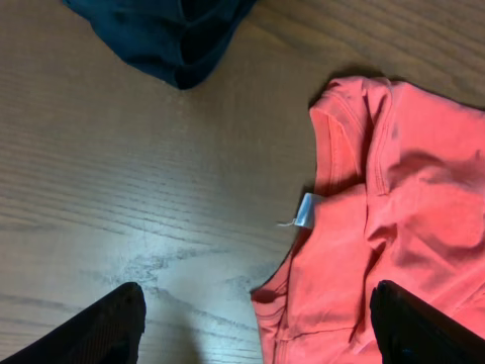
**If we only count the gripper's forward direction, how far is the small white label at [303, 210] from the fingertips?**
18.7 centimeters

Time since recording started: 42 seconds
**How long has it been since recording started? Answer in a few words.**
42 seconds

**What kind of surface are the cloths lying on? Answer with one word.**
Wood

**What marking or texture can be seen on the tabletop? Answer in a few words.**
Wood grain lines

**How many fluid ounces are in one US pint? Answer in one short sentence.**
There are 16 US fluid ounces in one US pint.

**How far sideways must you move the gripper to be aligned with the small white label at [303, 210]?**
right 4.1 centimeters

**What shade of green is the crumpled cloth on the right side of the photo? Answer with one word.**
Pink

